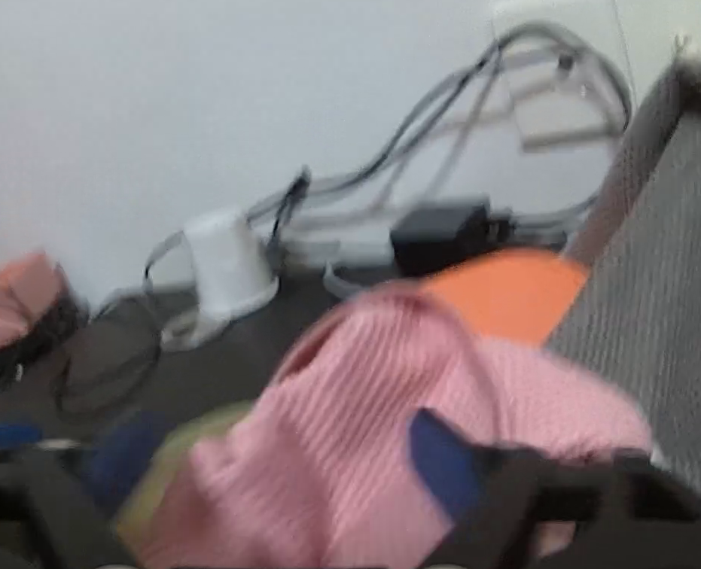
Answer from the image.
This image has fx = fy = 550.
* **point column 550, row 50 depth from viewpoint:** 343mm
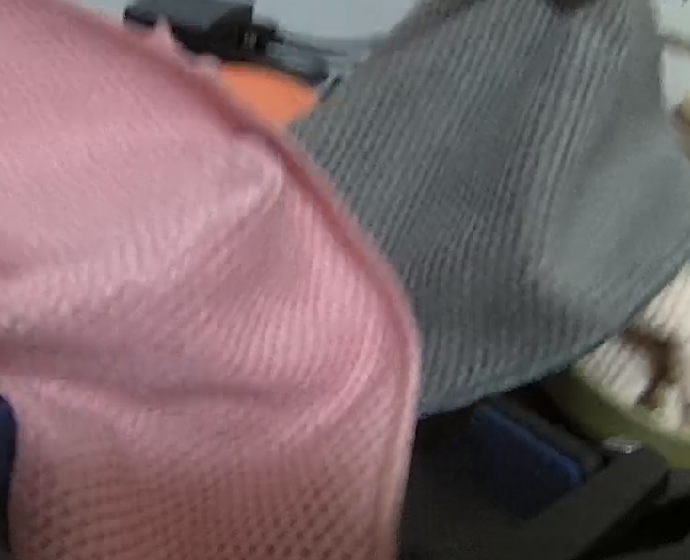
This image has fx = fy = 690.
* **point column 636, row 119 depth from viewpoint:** 224mm
